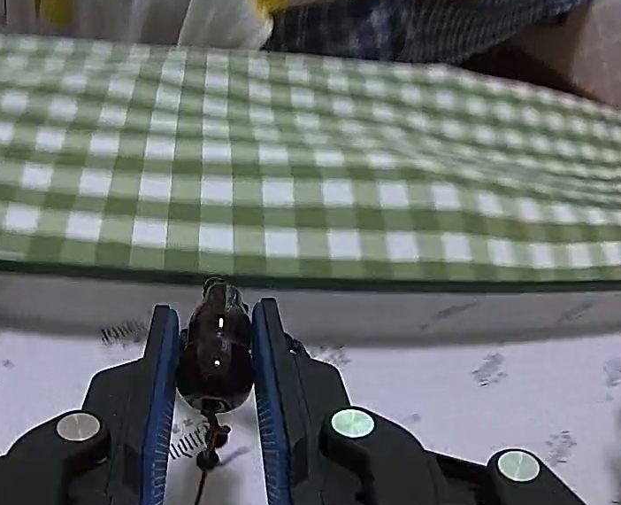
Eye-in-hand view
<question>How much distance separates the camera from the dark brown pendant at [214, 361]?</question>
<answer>11.3 cm</answer>
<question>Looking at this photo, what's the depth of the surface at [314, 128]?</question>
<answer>32.3 cm</answer>
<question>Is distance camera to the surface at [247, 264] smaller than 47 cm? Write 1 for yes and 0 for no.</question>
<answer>1</answer>
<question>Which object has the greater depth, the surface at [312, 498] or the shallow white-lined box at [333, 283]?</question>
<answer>the shallow white-lined box at [333, 283]</answer>
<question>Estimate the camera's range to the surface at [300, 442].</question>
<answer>8.2 cm</answer>
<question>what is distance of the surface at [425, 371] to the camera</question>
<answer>21.3 cm</answer>
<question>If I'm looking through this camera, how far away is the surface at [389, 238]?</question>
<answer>25.3 cm</answer>
